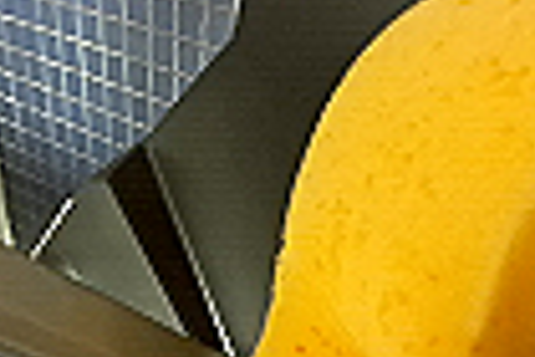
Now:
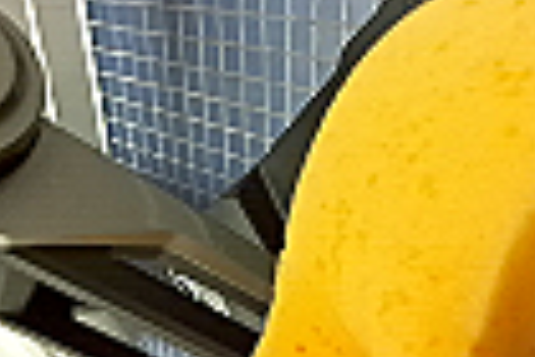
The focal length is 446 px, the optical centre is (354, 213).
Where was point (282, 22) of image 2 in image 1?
out of view
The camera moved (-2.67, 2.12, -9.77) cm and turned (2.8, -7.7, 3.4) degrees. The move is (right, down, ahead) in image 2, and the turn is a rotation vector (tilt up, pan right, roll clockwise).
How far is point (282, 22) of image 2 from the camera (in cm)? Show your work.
Same point in image 1: out of view, so can't triangulate
Depth by eye ≈ 72.2 cm
